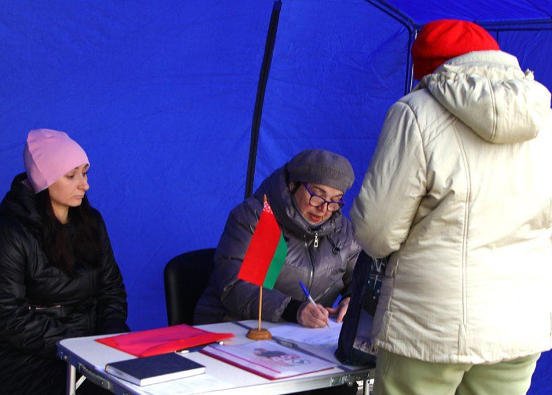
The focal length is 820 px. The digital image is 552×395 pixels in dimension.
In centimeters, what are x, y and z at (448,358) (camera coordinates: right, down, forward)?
(41, 38, 195)

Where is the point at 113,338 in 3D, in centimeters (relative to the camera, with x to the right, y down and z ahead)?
(-51, 44, 259)

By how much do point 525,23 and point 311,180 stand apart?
1.48m

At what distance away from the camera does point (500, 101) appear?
187 cm

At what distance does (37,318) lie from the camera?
2861 millimetres

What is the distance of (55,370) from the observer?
2841 mm

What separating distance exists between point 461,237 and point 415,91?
1.24 ft

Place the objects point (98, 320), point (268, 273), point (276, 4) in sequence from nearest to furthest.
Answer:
1. point (268, 273)
2. point (98, 320)
3. point (276, 4)

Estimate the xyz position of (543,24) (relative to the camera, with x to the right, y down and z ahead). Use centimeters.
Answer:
(122, -79, 373)

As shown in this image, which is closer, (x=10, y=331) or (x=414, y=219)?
(x=414, y=219)

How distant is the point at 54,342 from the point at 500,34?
2.51m

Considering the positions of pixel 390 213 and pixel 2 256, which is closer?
pixel 390 213

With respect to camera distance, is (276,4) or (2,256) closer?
(2,256)

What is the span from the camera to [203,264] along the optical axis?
3449 millimetres

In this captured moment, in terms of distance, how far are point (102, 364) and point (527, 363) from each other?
115cm

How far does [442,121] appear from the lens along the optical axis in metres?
1.95

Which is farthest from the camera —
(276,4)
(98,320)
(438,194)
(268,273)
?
(276,4)

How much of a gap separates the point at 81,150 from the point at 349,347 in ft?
4.34

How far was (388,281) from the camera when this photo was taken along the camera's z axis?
2061mm

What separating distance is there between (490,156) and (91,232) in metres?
1.69

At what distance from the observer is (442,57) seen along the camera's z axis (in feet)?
6.79

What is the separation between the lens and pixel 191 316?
3347 millimetres

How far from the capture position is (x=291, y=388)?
2257 millimetres
